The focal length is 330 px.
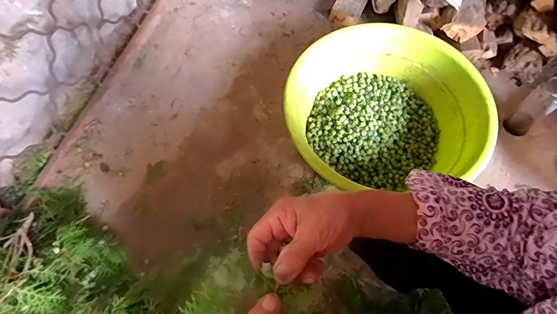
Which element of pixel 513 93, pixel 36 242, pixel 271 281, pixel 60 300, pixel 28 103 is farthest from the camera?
pixel 513 93

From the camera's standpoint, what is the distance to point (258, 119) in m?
0.941

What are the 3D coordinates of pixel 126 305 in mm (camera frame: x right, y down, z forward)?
(-312, 306, 688)

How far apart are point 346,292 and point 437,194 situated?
462mm

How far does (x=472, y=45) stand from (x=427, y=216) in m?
0.796

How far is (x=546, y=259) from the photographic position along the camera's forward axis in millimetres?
280

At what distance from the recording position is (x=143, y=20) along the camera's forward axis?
1023mm

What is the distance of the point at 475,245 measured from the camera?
32.2 centimetres

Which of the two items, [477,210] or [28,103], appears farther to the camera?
[28,103]

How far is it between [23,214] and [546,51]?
139.3 cm

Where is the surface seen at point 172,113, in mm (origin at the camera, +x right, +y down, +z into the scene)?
(-311, -129, 979)

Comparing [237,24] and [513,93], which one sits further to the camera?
[237,24]

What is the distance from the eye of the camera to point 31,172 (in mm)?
836

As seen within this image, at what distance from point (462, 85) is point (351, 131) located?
279mm

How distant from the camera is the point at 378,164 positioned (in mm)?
813

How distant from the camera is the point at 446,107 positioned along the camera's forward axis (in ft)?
2.719

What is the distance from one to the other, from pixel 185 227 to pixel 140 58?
0.577m

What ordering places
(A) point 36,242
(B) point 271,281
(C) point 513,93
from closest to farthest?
(B) point 271,281
(A) point 36,242
(C) point 513,93

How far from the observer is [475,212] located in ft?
1.058

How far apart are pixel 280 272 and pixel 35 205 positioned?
0.786 metres

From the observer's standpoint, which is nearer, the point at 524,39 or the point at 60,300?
the point at 60,300

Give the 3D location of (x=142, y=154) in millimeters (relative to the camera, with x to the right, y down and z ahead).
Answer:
(-370, -8, 905)

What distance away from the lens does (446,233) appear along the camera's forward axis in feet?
1.063
